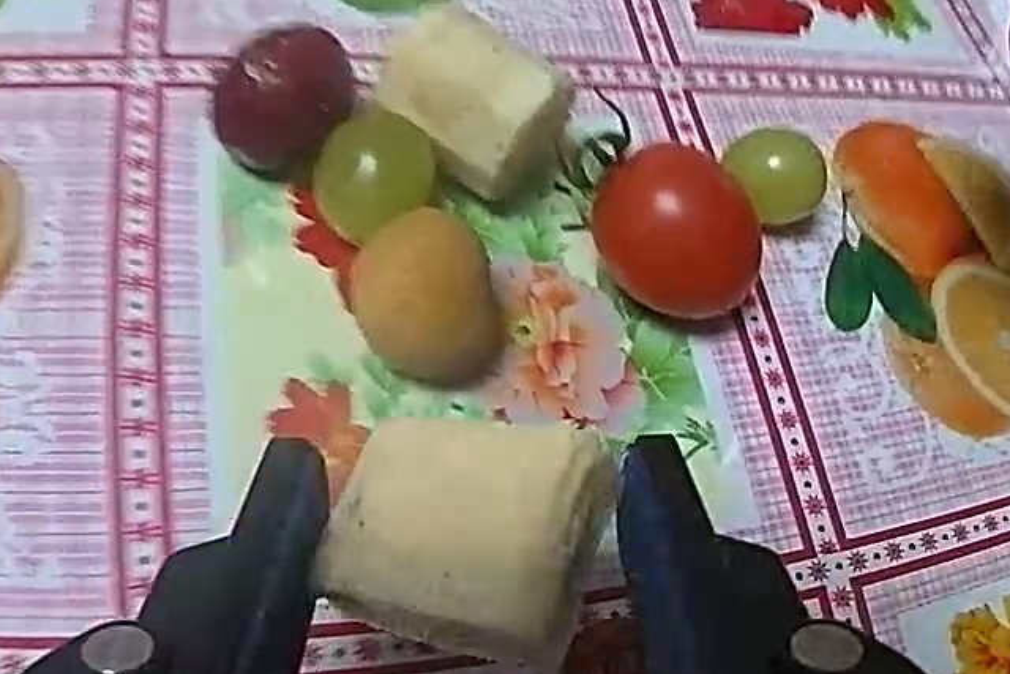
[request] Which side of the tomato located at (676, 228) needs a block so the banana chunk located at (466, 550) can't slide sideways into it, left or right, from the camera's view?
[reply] left
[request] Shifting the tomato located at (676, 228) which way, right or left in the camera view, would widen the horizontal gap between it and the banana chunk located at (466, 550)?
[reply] right
